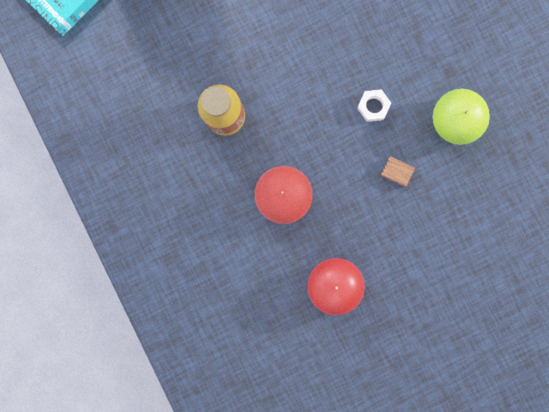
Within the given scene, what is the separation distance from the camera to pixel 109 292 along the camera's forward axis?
179.2 centimetres

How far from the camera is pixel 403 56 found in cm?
99.0

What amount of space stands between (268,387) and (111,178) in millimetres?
300

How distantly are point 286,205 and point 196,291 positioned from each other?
15.3 cm

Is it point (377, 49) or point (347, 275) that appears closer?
point (347, 275)

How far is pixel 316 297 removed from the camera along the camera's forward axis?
0.932 m

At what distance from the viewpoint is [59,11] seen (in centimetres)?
98.1

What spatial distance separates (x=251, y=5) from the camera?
3.285 ft

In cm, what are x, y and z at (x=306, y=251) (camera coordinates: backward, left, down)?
(-98.3, -3.7, 5.1)

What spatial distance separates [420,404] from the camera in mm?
968

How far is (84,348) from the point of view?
1788 millimetres

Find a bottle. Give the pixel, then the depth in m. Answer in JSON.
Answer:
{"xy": [221, 110], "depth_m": 0.897}

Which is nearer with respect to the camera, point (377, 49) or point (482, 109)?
point (482, 109)

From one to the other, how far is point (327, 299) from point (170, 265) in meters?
0.190

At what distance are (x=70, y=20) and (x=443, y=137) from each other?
44.6cm

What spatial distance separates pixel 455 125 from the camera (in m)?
0.931

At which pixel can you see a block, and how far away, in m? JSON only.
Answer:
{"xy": [398, 172], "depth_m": 0.969}

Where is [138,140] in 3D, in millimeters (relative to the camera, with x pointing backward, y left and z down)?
(-998, 158, -76)

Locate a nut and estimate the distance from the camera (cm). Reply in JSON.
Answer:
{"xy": [379, 97], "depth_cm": 97.3}

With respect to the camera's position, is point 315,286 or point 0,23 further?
point 0,23
